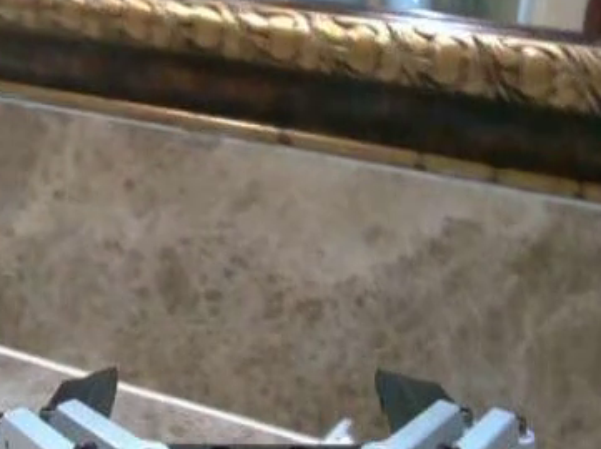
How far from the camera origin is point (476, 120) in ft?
0.909

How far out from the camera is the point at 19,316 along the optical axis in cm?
32.3

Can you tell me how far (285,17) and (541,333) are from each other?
17.5cm

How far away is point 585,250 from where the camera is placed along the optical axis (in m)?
0.285

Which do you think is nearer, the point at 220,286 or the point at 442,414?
the point at 442,414

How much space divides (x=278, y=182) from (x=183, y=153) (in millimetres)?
55

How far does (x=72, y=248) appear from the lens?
31.3cm

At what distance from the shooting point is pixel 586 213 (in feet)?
0.929

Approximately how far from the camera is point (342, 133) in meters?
0.290

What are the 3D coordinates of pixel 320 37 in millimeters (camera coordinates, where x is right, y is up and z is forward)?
(9, 70, 272)

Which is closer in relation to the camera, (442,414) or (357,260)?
(442,414)

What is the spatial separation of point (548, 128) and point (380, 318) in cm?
10.6

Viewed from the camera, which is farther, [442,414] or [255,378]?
[255,378]

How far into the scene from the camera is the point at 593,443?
0.975 feet

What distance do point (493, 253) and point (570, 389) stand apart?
0.064 metres

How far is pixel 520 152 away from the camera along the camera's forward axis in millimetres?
281

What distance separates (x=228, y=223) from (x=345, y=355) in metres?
0.084

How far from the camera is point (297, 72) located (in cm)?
28.0

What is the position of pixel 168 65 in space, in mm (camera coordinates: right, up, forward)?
(-72, 65, 288)

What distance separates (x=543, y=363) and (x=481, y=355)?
29 millimetres

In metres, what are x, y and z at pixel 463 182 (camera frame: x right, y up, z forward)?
(0.080, 0.016, 0.287)
